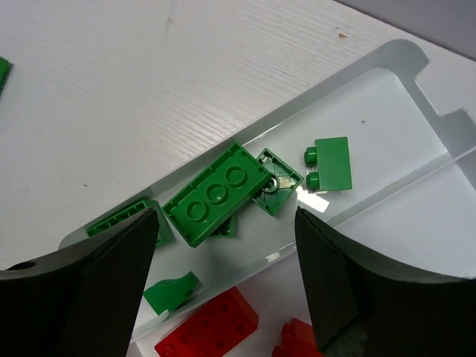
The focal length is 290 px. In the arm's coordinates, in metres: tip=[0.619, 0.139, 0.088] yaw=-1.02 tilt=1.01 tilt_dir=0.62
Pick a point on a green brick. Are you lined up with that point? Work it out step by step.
Green brick: pixel (235, 176)
Going straight down, the gripper lands at: (232, 215)
Gap right in the picture ≈ 0.001 m
Gap up in the picture ≈ 0.024 m
Picture right, in the arm's axes = (cos(yaw), sin(yaw)) = (cos(-1.02), sin(-1.02)) = (0.523, -0.852)
Picture up, in the arm's axes = (-sin(yaw), cos(yaw)) = (0.852, 0.523)
Move = gap right * picture right + gap up * picture up = 0.001 * (0.523, -0.852) + 0.024 * (0.852, 0.523) = (0.021, 0.012) m
New position = tip + move = (0.619, 0.139) + (0.021, 0.012) = (0.640, 0.151) m
Length of the move = sqrt(0.021^2 + 0.012^2) = 0.024 m
Lined up (within 0.02 m)? 0.024 >= 0.02, so no
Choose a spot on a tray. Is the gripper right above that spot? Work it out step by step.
Tray: pixel (404, 145)
Going straight down, the gripper lands at: (232, 215)
Gap right in the picture ≈ 0.115 m
Gap up in the picture ≈ 0.049 m
Picture right, in the arm's axes = (cos(yaw), sin(yaw)) = (cos(-1.02), sin(-1.02)) = (0.523, -0.852)
Picture up, in the arm's axes = (-sin(yaw), cos(yaw)) = (0.852, 0.523)
Move = gap right * picture right + gap up * picture up = 0.115 * (0.523, -0.852) + 0.049 * (0.852, 0.523) = (0.102, -0.072) m
New position = tip + move = (0.619, 0.139) + (0.102, -0.072) = (0.721, 0.067) m
Length of the move = sqrt(0.102^2 + (-0.072)^2) = 0.125 m
Lined up (within 0.02 m)? 0.125 >= 0.02, so no
